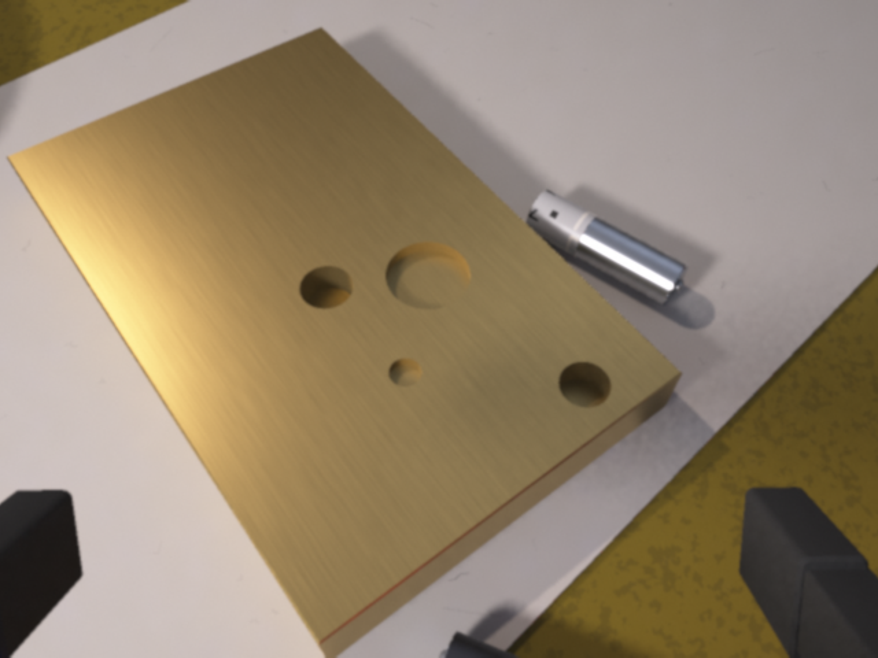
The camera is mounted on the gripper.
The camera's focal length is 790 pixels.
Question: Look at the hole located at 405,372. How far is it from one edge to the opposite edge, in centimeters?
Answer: Approximately 0.8 cm.

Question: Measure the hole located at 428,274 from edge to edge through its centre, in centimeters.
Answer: Approximately 2.4 cm.

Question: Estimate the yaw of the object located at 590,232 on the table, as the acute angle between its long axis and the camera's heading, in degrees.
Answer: Approximately 54 degrees.

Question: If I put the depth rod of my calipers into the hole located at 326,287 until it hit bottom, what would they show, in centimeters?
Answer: Approximately 1.0 cm.

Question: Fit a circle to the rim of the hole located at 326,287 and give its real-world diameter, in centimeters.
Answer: Approximately 1.5 cm.

